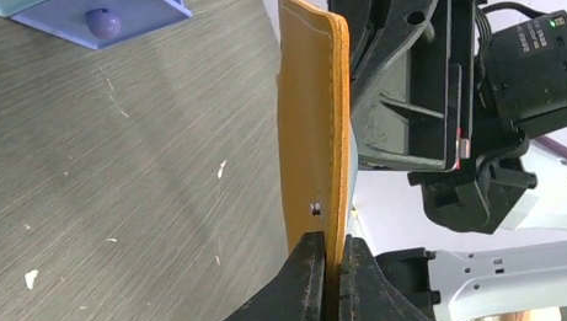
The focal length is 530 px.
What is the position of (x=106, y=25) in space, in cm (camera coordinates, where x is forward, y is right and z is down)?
(33.5, -10.6, -8.1)

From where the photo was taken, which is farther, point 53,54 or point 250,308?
point 53,54

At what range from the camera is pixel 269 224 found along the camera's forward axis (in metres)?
0.563

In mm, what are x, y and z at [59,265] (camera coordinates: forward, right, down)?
(307, -124, 58)

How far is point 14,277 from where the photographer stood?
0.280m

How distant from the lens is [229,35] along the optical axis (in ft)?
1.943

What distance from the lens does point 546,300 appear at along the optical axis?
0.455 m

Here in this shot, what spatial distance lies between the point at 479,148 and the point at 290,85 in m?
0.231

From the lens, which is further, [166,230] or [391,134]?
[166,230]

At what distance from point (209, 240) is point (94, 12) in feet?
0.663

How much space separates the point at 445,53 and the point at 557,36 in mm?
107

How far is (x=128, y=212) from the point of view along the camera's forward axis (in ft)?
1.217

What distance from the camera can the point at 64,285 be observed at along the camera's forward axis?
306mm

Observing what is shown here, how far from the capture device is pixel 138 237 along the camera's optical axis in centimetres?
37.3

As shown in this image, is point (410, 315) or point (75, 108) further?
point (75, 108)

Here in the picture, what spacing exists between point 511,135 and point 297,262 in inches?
9.99

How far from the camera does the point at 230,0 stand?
2.037 feet

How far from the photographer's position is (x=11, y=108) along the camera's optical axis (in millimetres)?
307

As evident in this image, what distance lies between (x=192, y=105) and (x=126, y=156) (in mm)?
115

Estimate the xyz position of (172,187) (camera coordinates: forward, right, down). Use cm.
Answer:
(42.3, -8.5, 2.1)

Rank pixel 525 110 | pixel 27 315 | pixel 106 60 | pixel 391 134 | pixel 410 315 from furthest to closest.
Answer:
1. pixel 106 60
2. pixel 525 110
3. pixel 27 315
4. pixel 391 134
5. pixel 410 315

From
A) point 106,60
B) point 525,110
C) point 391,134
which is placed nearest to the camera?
point 391,134

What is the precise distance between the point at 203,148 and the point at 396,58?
0.302 meters
